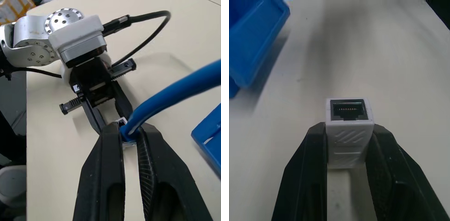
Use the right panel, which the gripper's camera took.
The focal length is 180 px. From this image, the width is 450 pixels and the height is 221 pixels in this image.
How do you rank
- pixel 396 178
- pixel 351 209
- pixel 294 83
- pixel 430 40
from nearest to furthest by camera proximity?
pixel 396 178 < pixel 351 209 < pixel 294 83 < pixel 430 40

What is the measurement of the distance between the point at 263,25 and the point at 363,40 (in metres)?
0.109

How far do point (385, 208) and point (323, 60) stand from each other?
0.141m

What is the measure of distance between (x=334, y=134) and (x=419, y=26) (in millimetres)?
216

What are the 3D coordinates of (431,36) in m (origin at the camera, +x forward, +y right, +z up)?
(0.214, 0.107, 0.086)

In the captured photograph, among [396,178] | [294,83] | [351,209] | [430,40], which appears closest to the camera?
[396,178]

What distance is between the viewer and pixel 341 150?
0.277ft

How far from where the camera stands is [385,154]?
0.225 feet

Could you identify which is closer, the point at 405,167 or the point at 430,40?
the point at 405,167

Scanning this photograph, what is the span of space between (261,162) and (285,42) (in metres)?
0.138

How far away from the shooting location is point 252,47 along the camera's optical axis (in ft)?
0.389

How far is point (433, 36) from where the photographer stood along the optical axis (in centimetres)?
21.5

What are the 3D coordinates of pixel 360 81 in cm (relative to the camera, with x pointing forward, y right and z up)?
(15.6, 1.8, 2.5)

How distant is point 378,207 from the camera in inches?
2.79

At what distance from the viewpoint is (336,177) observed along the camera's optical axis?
0.315 ft

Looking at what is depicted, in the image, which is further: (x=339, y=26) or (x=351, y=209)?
(x=339, y=26)

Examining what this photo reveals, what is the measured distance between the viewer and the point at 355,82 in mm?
155

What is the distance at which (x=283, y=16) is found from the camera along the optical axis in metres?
0.160

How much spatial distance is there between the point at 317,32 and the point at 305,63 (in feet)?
0.205

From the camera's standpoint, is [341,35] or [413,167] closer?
[413,167]

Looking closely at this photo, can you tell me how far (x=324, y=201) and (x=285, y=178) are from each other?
0.016m

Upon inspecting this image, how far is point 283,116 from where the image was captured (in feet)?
0.413

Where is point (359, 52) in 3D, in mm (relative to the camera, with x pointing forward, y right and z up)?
(187, 20, 60)
